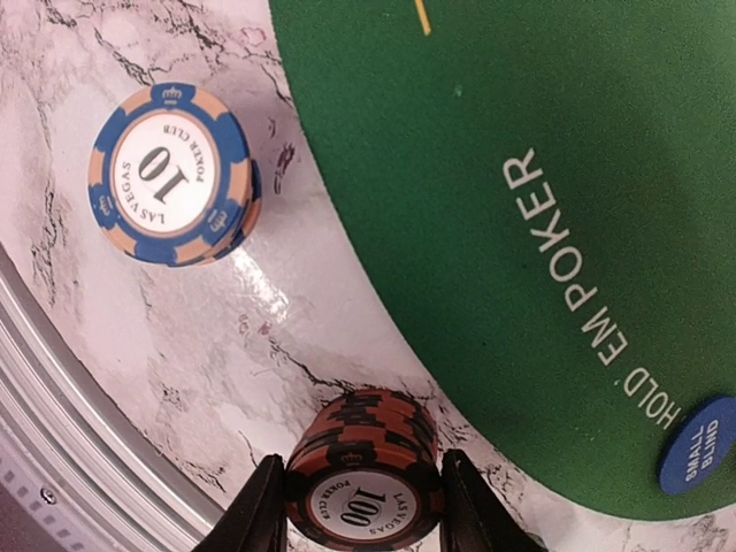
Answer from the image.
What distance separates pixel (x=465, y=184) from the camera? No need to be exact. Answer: 4 in
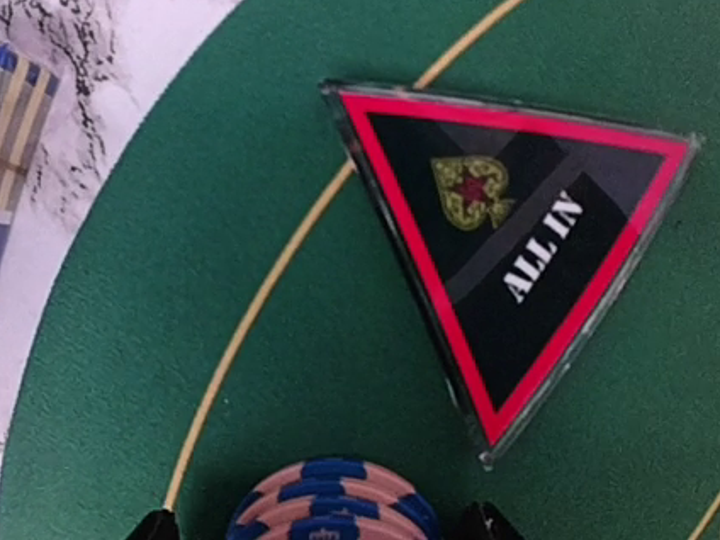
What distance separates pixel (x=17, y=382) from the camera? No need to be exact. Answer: 4 in
